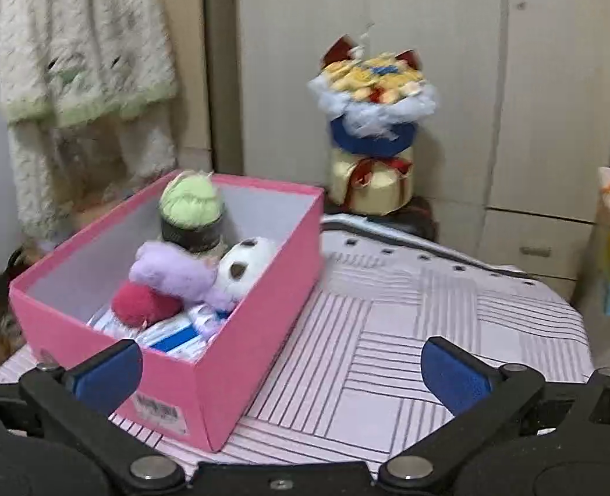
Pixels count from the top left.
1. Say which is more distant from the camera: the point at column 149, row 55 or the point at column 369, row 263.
The point at column 149, row 55 sits farther back.
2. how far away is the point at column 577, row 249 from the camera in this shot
Roughly 108.7 cm from the viewpoint.
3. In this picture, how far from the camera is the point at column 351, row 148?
Approximately 90.6 cm.
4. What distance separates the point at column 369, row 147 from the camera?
The depth is 89.2 cm.
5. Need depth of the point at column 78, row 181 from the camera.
It's 156.6 cm away.
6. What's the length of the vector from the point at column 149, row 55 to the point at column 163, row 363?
114.4 cm or so.
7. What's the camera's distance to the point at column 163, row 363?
25.9 cm or so.
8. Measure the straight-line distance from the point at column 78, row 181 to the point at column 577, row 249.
Somewhere around 179.7 cm.
